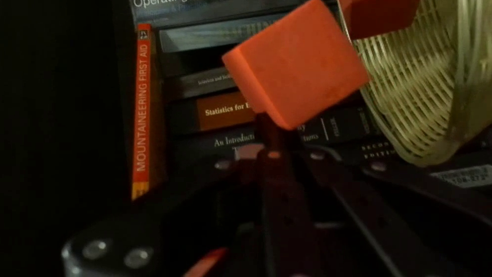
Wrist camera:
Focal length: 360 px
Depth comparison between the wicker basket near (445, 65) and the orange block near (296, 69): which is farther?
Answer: wicker basket
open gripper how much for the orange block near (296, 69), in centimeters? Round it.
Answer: 5
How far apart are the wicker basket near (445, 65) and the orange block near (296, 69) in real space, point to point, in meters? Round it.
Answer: 0.17
